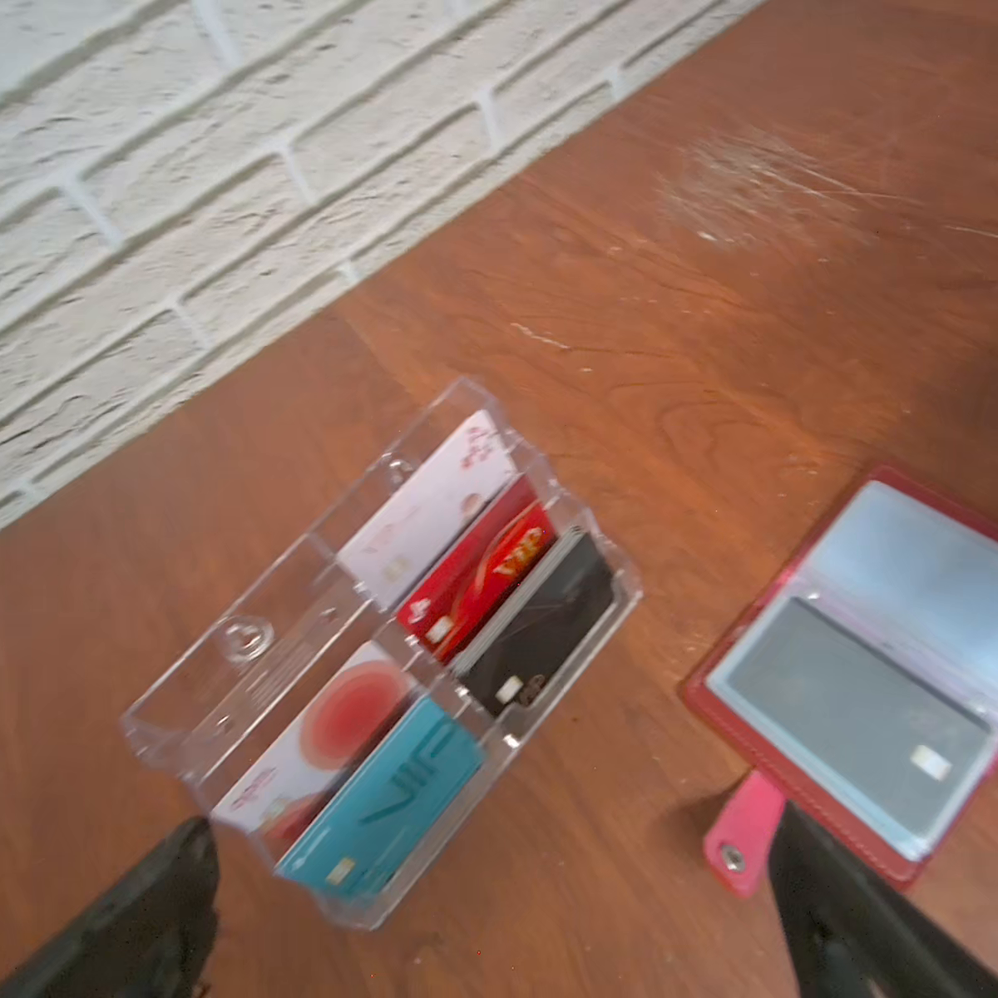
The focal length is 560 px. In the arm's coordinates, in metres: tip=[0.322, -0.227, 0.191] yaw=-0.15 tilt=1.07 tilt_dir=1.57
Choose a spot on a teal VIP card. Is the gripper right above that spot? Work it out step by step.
Teal VIP card: at (395, 795)
Going straight down, the gripper lands at: (601, 887)
Offset right in the picture ≈ -0.082 m
Offset up in the picture ≈ 0.033 m
Picture right, in the arm's axes = (cos(yaw), sin(yaw)) = (cos(-0.15), sin(-0.15)) = (0.989, -0.149)
Picture up, in the arm's axes = (-sin(yaw), cos(yaw)) = (0.149, 0.989)
Move = offset right × picture right + offset up × picture up = -0.082 × (0.989, -0.149) + 0.033 × (0.149, 0.989) = (-0.076, 0.045) m
New position = tip + move = (0.322, -0.227) + (-0.076, 0.045) = (0.246, -0.182) m
Distance to move = √((-0.076)² + 0.045²) = 0.088 m
Lined up (within 0.02 m)? 0.088 ≥ 0.02, so no
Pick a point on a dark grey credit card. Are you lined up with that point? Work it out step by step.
Dark grey credit card: at (852, 708)
Going straight down, the gripper lands at: (601, 887)
Offset right in the picture ≈ 0.115 m
Offset up in the picture ≈ 0.059 m
Picture right, in the arm's axes = (cos(yaw), sin(yaw)) = (cos(-0.15), sin(-0.15)) = (0.989, -0.149)
Picture up, in the arm's axes = (-sin(yaw), cos(yaw)) = (0.149, 0.989)
Move = offset right × picture right + offset up × picture up = 0.115 × (0.989, -0.149) + 0.059 × (0.149, 0.989) = (0.123, 0.041) m
New position = tip + move = (0.322, -0.227) + (0.123, 0.041) = (0.445, -0.186) m
Distance to move = √(0.123² + 0.041²) = 0.130 m
Lined up (within 0.02 m)? 0.130 ≥ 0.02, so no
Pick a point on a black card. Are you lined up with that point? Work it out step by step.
Black card: at (542, 622)
Going straight down, the gripper lands at: (601, 887)
Offset right in the picture ≈ -0.012 m
Offset up in the picture ≈ 0.098 m
Picture right, in the arm's axes = (cos(yaw), sin(yaw)) = (cos(-0.15), sin(-0.15)) = (0.989, -0.149)
Picture up, in the arm's axes = (-sin(yaw), cos(yaw)) = (0.149, 0.989)
Move = offset right × picture right + offset up × picture up = -0.012 × (0.989, -0.149) + 0.098 × (0.149, 0.989) = (0.003, 0.099) m
New position = tip + move = (0.322, -0.227) + (0.003, 0.099) = (0.325, -0.128) m
Distance to move = √(0.003² + 0.099²) = 0.099 m
Lined up (within 0.02 m)? 0.099 ≥ 0.02, so no
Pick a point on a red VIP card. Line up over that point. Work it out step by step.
Red VIP card: at (482, 579)
Going straight down, the gripper lands at: (601, 887)
Offset right in the picture ≈ -0.038 m
Offset up in the picture ≈ 0.116 m
Picture right, in the arm's axes = (cos(yaw), sin(yaw)) = (cos(-0.15), sin(-0.15)) = (0.989, -0.149)
Picture up, in the arm's axes = (-sin(yaw), cos(yaw)) = (0.149, 0.989)
Move = offset right × picture right + offset up × picture up = -0.038 × (0.989, -0.149) + 0.116 × (0.149, 0.989) = (-0.020, 0.120) m
New position = tip + move = (0.322, -0.227) + (-0.020, 0.120) = (0.302, -0.107) m
Distance to move = √((-0.020)² + 0.120²) = 0.122 m
Lined up before moving (within 0.02 m)? 0.122 ≥ 0.02, so no
